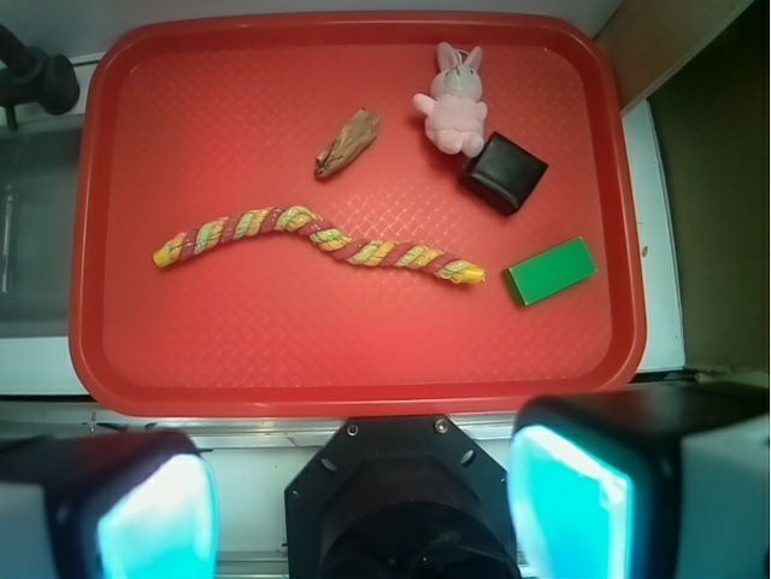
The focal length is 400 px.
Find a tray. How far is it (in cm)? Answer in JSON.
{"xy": [217, 133], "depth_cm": 29.9}
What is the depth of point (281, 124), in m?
0.301
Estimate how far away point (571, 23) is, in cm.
30.7
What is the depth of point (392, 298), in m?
0.292
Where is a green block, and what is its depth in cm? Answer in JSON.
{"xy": [549, 270], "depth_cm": 29.0}
